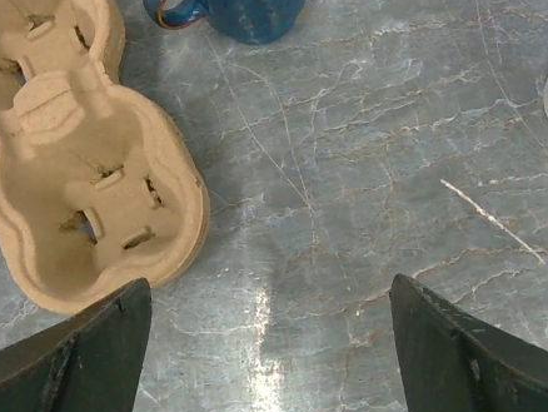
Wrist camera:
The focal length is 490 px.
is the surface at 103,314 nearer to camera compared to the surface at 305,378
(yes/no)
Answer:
Yes
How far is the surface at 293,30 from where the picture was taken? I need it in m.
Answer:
0.301 meters
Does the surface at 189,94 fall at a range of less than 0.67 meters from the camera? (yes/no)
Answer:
Yes
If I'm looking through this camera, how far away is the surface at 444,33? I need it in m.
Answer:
0.287 meters
